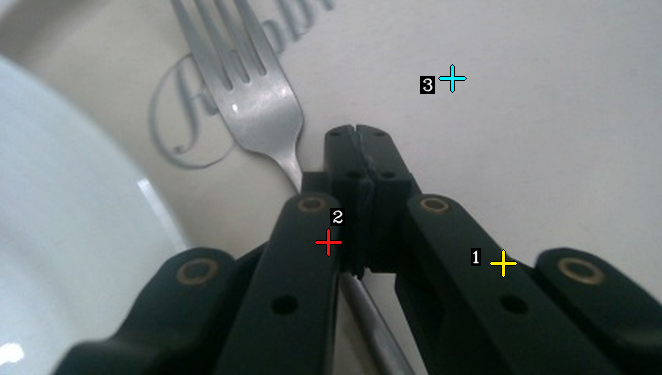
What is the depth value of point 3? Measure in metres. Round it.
About 0.12 m
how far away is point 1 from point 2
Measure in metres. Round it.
About 0.03 m
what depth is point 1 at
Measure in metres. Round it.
About 0.06 m
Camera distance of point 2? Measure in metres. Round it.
About 0.07 m
